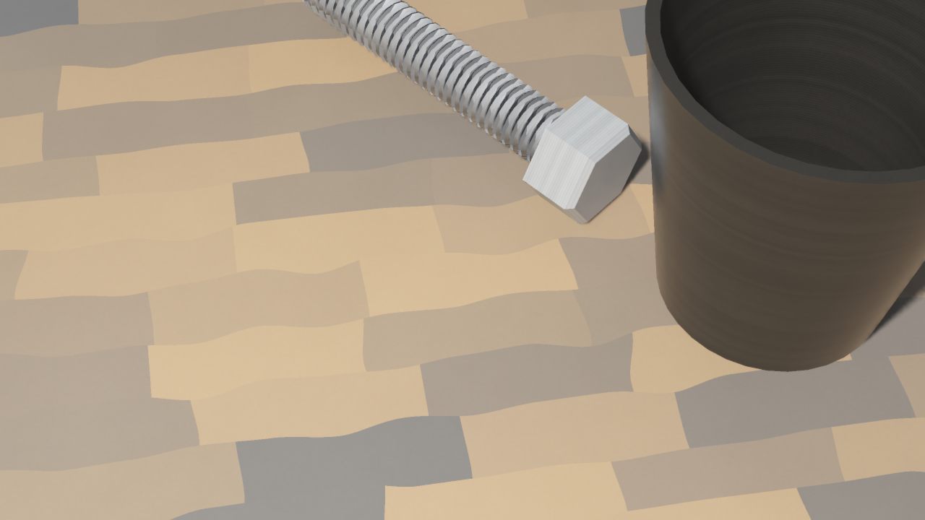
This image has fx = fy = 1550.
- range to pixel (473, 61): 38 centimeters.
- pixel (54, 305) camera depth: 36 centimeters.
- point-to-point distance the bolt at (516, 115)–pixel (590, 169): 3 centimeters.
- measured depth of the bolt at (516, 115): 37 centimeters.
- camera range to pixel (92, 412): 34 centimeters.
